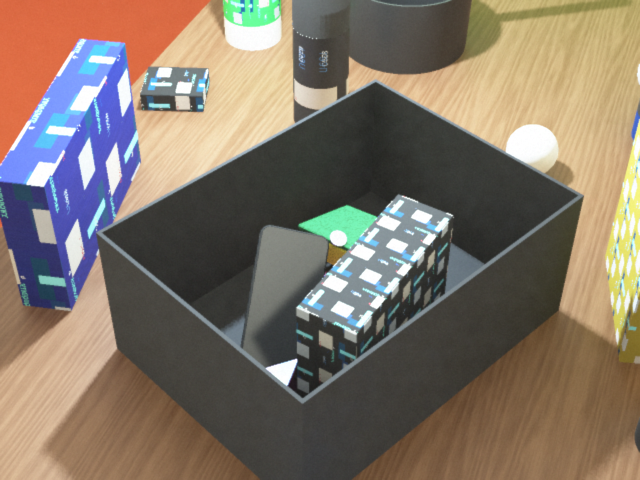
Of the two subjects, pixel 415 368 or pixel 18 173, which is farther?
pixel 18 173

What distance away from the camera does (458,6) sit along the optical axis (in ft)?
5.006

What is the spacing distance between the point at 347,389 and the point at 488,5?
978mm

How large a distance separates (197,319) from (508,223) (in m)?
0.409

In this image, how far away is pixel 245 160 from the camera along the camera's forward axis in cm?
115.1

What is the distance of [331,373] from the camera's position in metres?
1.007

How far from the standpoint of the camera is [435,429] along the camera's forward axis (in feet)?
3.544

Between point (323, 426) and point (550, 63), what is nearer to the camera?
point (323, 426)

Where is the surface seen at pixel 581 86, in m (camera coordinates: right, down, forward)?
(0.384, -0.225, 1.550)

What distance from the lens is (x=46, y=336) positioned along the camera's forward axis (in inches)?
46.22

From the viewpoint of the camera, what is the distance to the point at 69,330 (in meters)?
1.181

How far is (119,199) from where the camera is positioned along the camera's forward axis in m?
1.334

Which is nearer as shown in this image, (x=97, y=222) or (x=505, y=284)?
(x=505, y=284)

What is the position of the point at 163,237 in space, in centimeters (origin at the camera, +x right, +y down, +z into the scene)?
(-16.6, -0.3, 111.8)

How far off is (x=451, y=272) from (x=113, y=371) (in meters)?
0.408

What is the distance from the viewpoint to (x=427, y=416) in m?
1.090

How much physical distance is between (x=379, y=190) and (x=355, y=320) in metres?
0.409

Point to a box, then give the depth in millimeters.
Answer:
(175, 89), 1490 millimeters
